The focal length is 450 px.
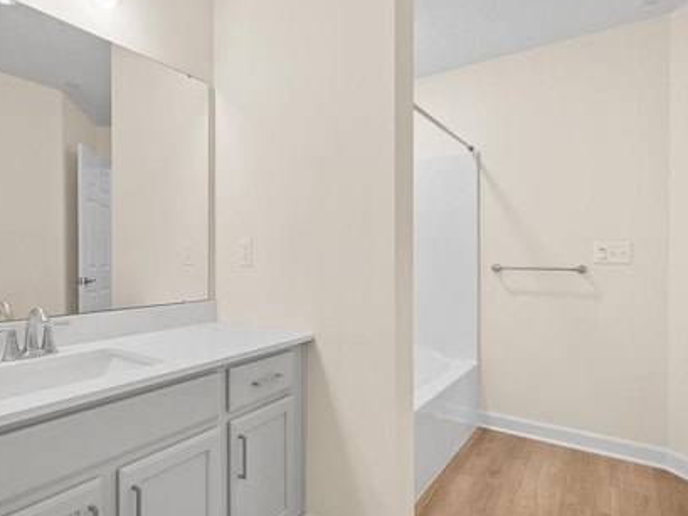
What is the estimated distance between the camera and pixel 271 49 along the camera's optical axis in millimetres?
1825

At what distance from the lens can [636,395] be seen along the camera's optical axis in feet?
8.73

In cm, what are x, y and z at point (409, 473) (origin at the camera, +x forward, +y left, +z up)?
(165, -22, -77)

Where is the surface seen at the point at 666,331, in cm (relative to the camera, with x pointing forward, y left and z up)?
(260, -166, -39)

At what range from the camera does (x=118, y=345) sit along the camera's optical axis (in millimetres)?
1472

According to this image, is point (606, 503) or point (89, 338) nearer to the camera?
point (89, 338)

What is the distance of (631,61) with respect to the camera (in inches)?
105

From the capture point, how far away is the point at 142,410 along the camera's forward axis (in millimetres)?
1093

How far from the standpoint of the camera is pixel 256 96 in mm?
1865

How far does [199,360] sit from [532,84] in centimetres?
262

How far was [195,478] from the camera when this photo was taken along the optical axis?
1.25m

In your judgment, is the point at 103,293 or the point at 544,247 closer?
the point at 103,293

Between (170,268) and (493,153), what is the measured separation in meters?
2.15

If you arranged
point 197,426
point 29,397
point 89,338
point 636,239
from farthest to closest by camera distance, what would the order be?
point 636,239 > point 89,338 > point 197,426 > point 29,397

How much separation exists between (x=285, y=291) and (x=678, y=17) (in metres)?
2.47

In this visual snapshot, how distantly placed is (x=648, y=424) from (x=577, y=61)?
6.72ft

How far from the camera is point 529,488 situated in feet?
7.43

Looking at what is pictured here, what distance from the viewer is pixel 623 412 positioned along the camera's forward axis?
2685 millimetres

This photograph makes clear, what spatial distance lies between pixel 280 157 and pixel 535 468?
81.8 inches

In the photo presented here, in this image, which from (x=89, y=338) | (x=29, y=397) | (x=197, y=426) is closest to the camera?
(x=29, y=397)

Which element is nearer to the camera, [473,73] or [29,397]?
[29,397]

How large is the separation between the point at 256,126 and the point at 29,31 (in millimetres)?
862

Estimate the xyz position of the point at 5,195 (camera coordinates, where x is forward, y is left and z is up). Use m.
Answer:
(1.29, 1.08, 0.20)
